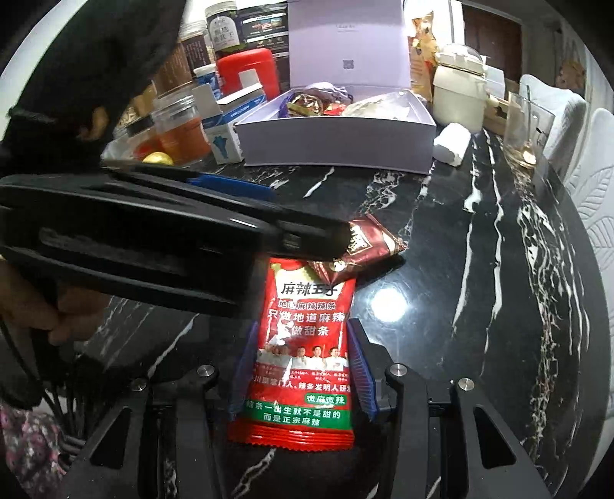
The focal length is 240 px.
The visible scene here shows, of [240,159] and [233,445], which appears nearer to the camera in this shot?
[233,445]

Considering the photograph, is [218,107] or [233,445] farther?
[218,107]

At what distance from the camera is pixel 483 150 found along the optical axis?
9.97 inches

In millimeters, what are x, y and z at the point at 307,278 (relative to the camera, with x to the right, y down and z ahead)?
(3, 9, 136)

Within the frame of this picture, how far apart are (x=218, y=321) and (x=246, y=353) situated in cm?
5.9

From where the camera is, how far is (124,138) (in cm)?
28.0

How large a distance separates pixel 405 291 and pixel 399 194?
105mm

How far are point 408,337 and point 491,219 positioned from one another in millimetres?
148

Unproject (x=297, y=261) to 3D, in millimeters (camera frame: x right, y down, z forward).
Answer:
(-3, 0, 144)

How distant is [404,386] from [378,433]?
0.161ft

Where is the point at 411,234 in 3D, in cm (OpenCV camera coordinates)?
(8.3, -2.1, 16.6)

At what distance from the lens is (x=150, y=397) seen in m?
0.06

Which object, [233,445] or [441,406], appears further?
[233,445]

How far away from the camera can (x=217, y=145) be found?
27.1 centimetres

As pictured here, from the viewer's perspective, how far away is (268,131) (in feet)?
0.76

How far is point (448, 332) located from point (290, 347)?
91 mm

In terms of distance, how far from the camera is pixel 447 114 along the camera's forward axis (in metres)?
0.28

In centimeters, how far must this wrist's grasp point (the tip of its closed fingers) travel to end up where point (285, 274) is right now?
3.3

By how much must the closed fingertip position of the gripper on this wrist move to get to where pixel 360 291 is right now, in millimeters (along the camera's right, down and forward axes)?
(35, -18, 14)

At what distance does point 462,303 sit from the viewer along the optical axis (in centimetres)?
12.4

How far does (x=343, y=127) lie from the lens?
0.21m

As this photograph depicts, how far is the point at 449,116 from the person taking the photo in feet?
0.91

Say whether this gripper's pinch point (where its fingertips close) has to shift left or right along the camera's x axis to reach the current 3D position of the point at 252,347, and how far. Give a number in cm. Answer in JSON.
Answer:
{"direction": "left", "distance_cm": 2.4}

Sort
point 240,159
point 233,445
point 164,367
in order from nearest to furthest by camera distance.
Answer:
point 233,445 → point 164,367 → point 240,159

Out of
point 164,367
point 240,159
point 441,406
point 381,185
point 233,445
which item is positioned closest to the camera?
point 441,406

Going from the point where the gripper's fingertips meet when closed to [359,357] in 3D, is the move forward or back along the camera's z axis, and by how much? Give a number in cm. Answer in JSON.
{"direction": "back", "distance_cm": 4.1}

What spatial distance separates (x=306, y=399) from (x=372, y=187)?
18.8 centimetres
